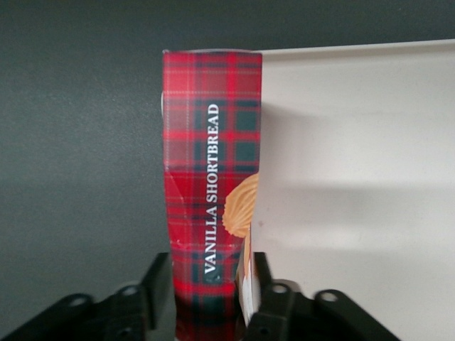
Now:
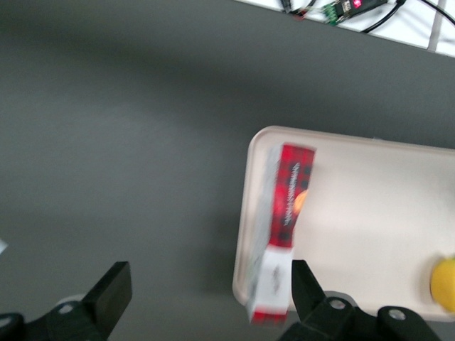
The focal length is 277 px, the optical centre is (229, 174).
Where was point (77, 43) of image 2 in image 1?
out of view
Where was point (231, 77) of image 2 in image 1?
out of view
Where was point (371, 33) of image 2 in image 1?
out of view
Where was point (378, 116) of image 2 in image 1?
out of view
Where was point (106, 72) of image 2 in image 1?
out of view
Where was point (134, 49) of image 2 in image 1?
out of view
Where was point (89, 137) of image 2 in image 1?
out of view
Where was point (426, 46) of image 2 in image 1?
out of view
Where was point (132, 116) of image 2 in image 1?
out of view
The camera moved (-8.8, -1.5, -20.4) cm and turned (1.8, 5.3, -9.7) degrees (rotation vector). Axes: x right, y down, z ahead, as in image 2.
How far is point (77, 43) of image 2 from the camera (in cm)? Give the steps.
Match in image 1: out of view, so can't triangulate
Depth ~ 39.0 cm
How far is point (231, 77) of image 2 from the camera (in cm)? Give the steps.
Match in image 1: out of view, so can't triangulate
Depth ~ 41.0 cm
